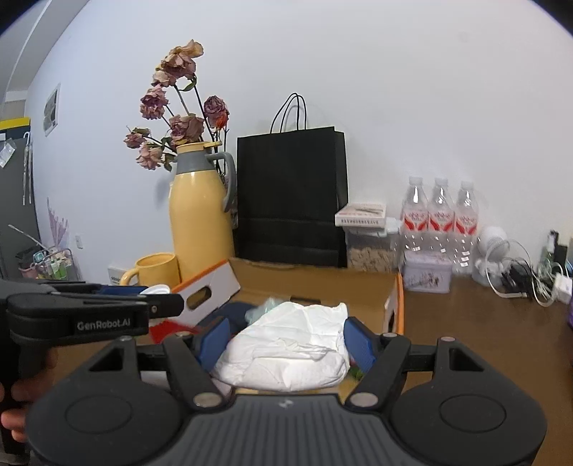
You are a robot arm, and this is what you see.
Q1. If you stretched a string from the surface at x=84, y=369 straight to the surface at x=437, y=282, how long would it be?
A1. 22.0 in

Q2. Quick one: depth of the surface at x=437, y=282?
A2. 18.8 in

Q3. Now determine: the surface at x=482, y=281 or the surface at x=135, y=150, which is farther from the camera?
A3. the surface at x=135, y=150

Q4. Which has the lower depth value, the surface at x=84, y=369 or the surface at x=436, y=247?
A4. the surface at x=84, y=369

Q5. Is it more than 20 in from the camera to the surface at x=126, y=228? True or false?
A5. true

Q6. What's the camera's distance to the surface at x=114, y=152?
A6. 37.0 in

